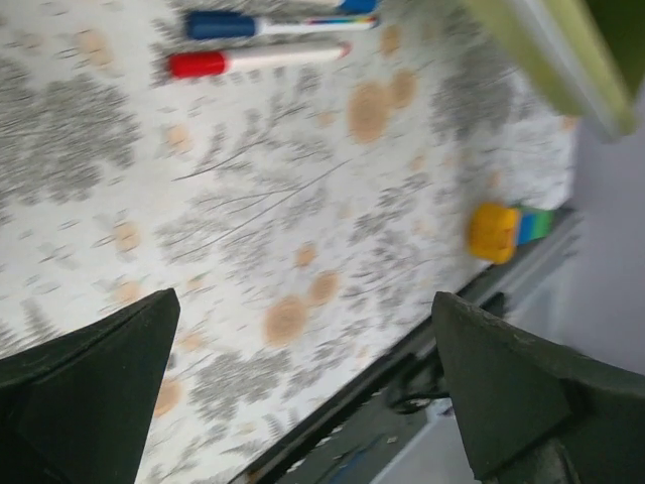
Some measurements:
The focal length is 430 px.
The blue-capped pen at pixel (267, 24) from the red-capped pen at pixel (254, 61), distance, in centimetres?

2.2

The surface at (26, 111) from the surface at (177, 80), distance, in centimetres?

7.5

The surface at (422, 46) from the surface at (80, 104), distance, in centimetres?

26.2

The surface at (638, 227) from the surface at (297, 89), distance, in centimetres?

57.8

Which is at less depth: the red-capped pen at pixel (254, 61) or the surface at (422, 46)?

red-capped pen at pixel (254, 61)

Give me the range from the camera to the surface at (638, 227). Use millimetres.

622

